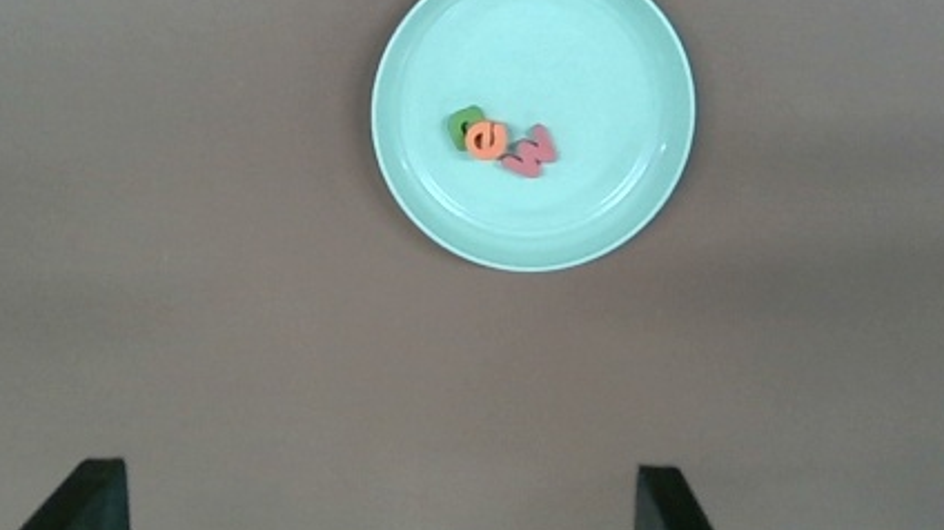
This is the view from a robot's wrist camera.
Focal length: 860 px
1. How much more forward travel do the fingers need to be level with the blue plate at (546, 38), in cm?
38.4 centimetres.
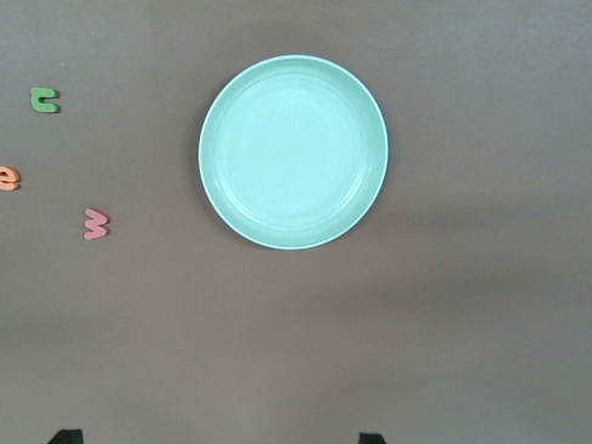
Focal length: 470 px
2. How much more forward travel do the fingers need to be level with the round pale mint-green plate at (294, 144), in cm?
35.5 centimetres.
